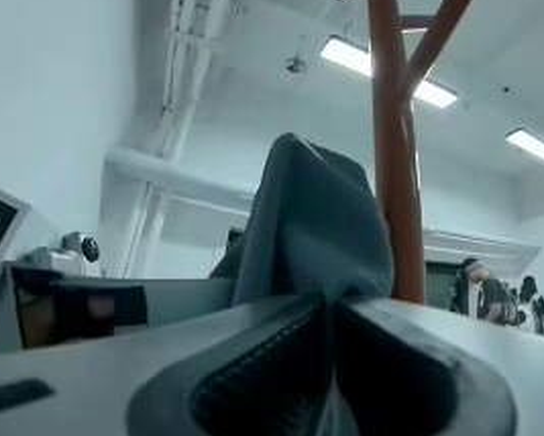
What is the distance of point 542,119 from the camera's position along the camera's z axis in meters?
2.475

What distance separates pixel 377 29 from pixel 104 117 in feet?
7.584

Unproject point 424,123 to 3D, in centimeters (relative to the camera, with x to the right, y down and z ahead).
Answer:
(160.9, -96.6, 287.9)

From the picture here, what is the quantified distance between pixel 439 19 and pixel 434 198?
3470 millimetres

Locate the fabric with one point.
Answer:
(316, 206)

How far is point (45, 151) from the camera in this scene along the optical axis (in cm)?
141.3

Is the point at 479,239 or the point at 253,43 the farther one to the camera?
the point at 479,239

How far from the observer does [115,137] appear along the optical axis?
241.2 centimetres

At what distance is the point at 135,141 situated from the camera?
2.730 metres

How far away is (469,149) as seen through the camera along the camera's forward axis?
3138 mm

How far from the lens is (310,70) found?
2.601 meters

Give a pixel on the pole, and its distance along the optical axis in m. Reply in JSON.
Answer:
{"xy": [390, 109], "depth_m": 0.206}

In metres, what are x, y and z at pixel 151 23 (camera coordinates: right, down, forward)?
(-1.049, -1.524, 2.170)

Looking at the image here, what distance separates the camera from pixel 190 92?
2.544m

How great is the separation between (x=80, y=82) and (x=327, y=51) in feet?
4.854

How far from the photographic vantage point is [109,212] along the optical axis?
270.3 centimetres

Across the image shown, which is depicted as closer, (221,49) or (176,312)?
(176,312)

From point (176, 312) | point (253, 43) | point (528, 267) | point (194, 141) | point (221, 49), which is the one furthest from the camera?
point (528, 267)

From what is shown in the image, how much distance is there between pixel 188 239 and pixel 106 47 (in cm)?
186.7
